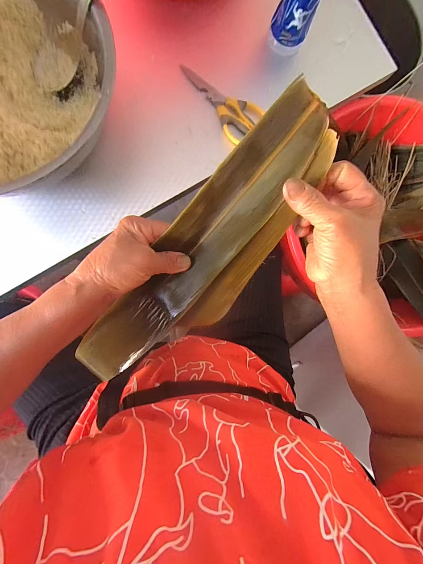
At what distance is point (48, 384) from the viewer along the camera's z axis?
0.423m

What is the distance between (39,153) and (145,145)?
0.166 meters

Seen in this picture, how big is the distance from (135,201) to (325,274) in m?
0.339

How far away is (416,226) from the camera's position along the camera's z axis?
660 mm

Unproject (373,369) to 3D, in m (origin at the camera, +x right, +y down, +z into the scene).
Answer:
(0.155, 0.084, 0.243)

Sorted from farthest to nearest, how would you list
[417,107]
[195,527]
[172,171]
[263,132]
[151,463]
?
[417,107] > [172,171] > [263,132] > [151,463] > [195,527]

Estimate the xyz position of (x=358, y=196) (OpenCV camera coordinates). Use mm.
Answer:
(125, -73, 216)

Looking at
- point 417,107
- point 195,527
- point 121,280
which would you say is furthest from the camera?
point 417,107

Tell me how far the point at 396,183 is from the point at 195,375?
0.702 m

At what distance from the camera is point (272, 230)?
0.249 meters

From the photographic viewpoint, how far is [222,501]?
0.162 metres

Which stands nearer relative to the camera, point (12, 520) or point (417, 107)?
point (12, 520)

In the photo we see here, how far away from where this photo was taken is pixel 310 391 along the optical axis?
795 millimetres

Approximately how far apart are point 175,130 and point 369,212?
382mm

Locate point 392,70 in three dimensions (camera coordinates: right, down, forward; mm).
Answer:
(372, -434, 522)

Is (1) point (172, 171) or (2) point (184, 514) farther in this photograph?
(1) point (172, 171)

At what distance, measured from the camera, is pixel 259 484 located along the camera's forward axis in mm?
167

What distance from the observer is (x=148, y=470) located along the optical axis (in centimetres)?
18.0

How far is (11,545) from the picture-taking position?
0.482 ft

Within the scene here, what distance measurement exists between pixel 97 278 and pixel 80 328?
6.2cm

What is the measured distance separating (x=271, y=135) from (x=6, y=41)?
49.1 centimetres

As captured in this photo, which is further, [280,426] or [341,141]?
[341,141]

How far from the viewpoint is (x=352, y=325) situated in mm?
238
